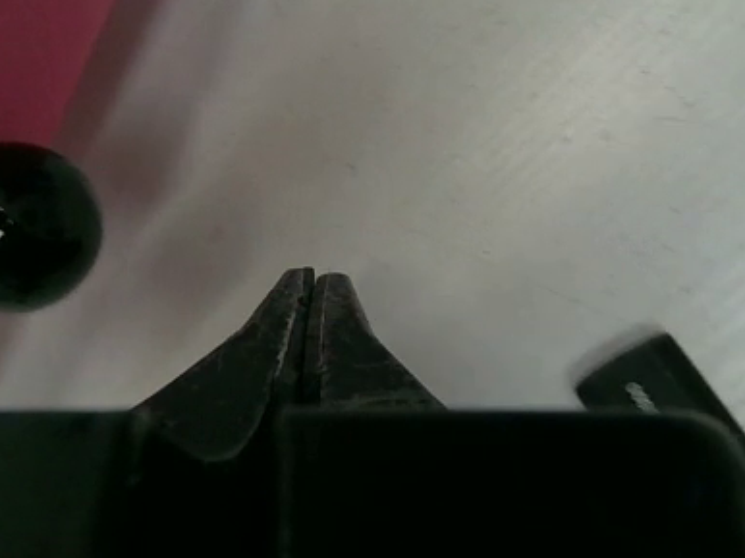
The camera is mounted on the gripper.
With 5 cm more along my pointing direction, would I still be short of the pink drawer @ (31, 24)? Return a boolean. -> false
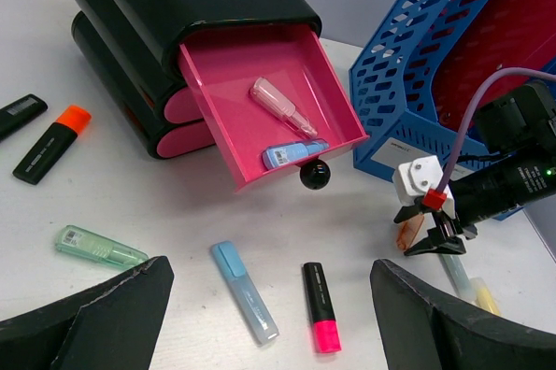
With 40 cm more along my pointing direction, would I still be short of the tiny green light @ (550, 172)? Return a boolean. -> false
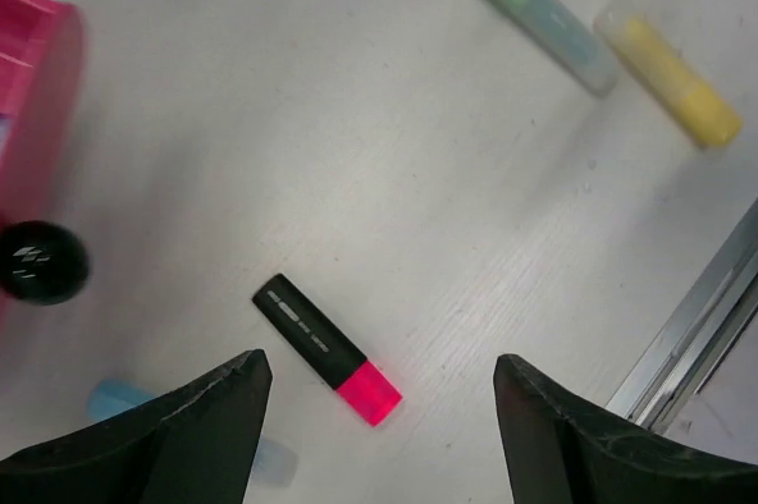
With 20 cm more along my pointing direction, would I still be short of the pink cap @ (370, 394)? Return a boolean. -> false
